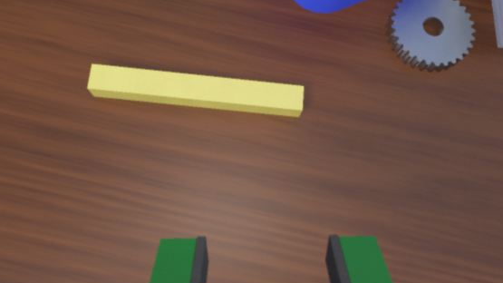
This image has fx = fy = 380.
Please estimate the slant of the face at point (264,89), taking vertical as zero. 90°
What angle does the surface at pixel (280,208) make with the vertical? 90°
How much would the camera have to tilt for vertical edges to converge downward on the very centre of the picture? 18°
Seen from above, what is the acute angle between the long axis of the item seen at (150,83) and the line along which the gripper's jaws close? 5°
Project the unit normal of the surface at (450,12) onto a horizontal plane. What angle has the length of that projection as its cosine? 90°
